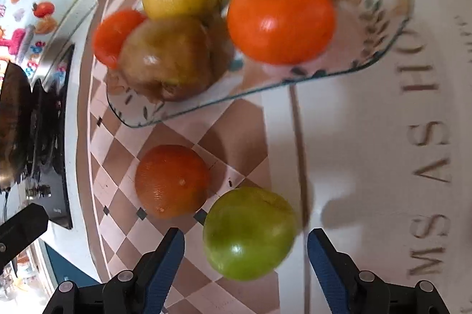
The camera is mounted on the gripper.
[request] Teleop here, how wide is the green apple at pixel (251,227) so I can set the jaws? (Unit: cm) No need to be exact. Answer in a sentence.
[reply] From the image, the width of the green apple at pixel (251,227) is estimated at 5 centimetres.
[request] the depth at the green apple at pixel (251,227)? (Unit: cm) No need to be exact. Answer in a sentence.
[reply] From the lens, the green apple at pixel (251,227) is about 11 centimetres away.
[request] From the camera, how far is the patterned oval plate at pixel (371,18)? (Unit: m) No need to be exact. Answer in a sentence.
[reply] The patterned oval plate at pixel (371,18) appears at a camera distance of 0.10 metres.
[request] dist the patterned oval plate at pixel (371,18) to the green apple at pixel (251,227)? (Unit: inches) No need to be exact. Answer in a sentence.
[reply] A straight line from the patterned oval plate at pixel (371,18) to the green apple at pixel (251,227) would be 6 inches long.
